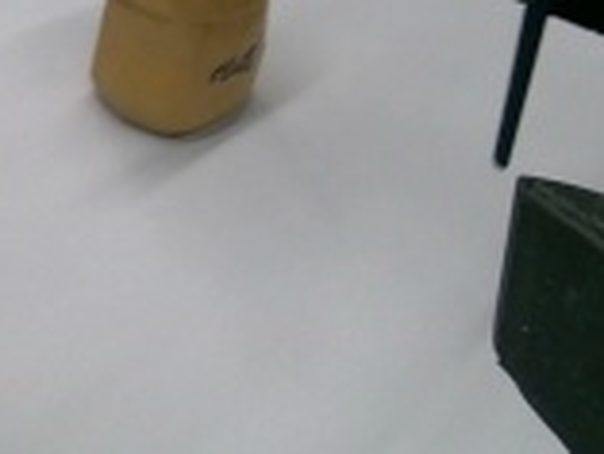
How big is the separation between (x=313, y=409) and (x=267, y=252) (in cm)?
7.4

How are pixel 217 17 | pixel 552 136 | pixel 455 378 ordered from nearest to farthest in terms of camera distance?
pixel 455 378 < pixel 217 17 < pixel 552 136

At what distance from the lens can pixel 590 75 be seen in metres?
0.501

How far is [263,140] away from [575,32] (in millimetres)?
236

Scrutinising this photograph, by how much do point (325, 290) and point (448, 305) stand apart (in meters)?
0.047

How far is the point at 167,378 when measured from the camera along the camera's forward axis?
28.6cm

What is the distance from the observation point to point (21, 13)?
44.3cm

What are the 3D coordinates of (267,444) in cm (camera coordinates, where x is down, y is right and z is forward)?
(7.0, -1.2, 27.7)

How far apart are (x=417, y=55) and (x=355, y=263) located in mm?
178

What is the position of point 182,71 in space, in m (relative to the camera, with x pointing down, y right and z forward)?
(-0.068, -0.052, 0.361)

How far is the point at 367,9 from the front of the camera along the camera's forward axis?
0.516 m

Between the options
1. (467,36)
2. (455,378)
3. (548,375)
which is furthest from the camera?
(467,36)

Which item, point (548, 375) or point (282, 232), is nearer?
point (548, 375)

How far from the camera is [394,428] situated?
0.294 meters

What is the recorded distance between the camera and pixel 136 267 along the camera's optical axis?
1.053 ft

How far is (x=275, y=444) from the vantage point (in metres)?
0.278

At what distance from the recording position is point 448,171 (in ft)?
1.341

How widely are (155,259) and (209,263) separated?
2.1 centimetres

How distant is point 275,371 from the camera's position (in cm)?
30.0

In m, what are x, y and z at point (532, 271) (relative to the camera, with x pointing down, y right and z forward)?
(0.005, 0.024, 0.099)

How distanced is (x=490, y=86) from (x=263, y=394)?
0.250m

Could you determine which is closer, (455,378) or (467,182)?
(455,378)

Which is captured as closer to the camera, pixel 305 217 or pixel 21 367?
pixel 21 367
